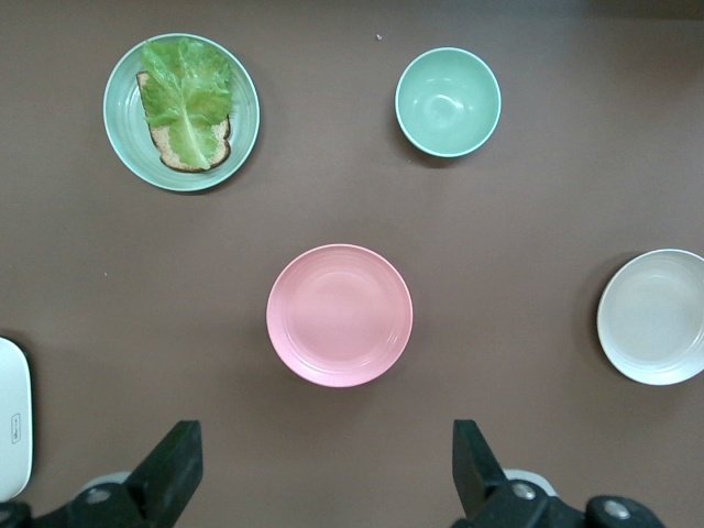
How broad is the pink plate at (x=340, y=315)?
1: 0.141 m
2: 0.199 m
2: 0.199 m
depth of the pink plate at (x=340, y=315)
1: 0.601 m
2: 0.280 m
1: 0.601 m
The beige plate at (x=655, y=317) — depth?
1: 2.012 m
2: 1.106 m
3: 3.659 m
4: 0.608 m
4: 0.608 m
